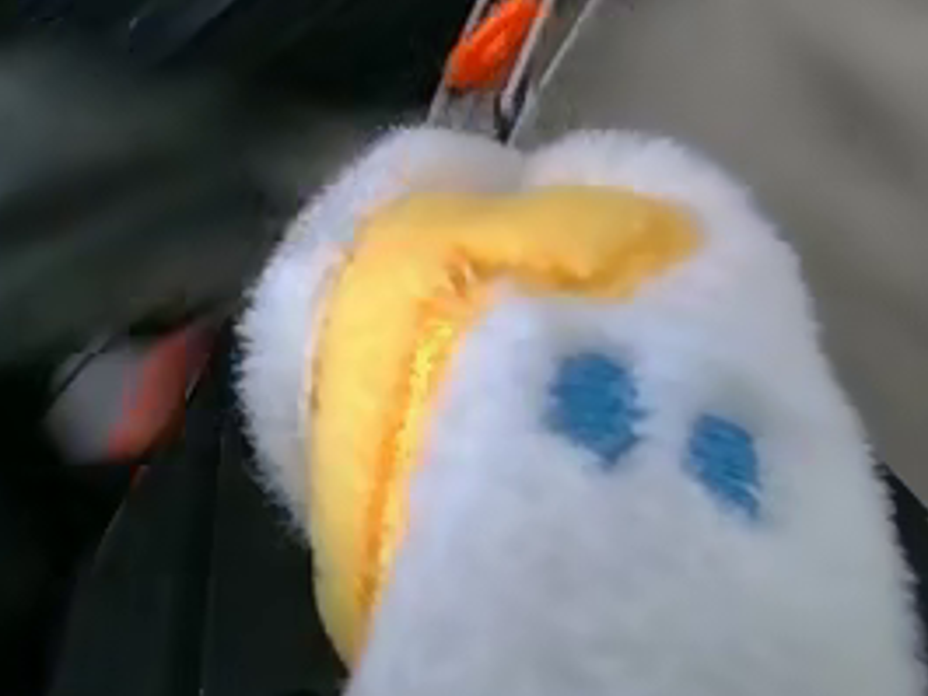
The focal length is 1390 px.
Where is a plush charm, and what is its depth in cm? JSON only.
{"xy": [586, 571], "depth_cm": 5.8}
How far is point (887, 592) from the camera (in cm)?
6.3
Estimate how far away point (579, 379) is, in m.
0.062
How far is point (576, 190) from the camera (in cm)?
7.5
